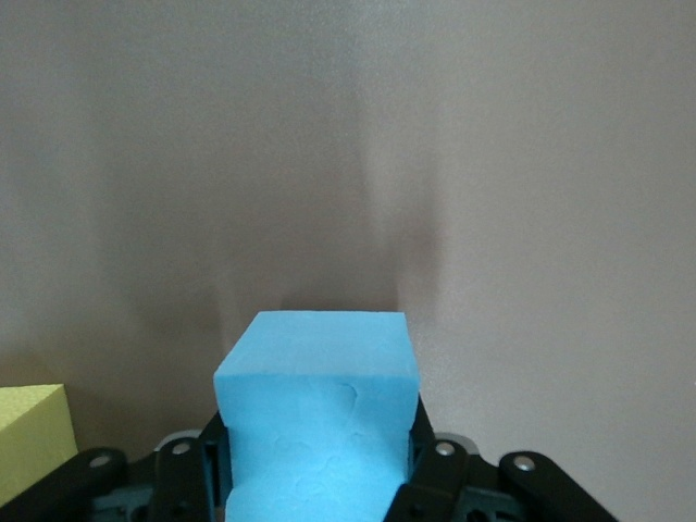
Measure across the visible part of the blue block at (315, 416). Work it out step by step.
Real span ≈ 5.6 cm
Edge pixels: (222, 416), (413, 416)
Apparent span = 413 − 222 = 191 px
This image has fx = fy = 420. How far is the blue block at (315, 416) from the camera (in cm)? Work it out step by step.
Distance = focal length × real span ÷ apparent span = 420 × 5.6 ÷ 191 = 12.3 cm
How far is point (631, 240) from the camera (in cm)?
18.2
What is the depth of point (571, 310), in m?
0.188
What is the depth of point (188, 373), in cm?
19.1
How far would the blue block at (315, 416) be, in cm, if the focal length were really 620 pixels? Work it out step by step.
Distance = focal length × real span ÷ apparent span = 620 × 5.6 ÷ 191 = 18.2 cm
